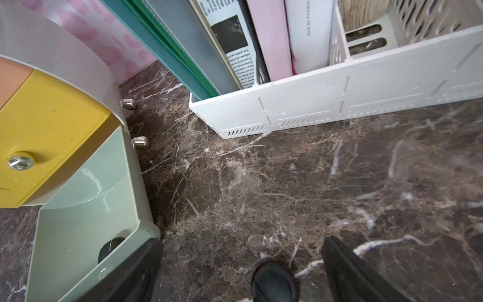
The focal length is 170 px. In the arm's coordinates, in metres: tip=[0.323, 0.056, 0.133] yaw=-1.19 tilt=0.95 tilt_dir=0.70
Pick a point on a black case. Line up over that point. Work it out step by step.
Black case: pixel (274, 281)
Spot straight below the gripper: (281, 240)
Gap right in the image ≈ -0.007 m
Gap up in the image ≈ -0.035 m
Image right, in the arm's axes = (cos(yaw), sin(yaw)) = (cos(-1.19), sin(-1.19)) = (0.372, -0.928)
Image up, in the arm's axes = (-sin(yaw), cos(yaw)) = (0.928, 0.372)
Move = gap right × image right + gap up × image up = -0.007 × (0.372, -0.928) + (-0.035) × (0.928, 0.372) = (-0.035, -0.007) m
New position = tip + move = (0.323, 0.056) + (-0.035, -0.007) = (0.288, 0.049) m
Distance to move = √((-0.035)² + (-0.007)²) = 0.036 m
Lined up to begin with (within 0.02 m)? 0.036 ≥ 0.02, so no
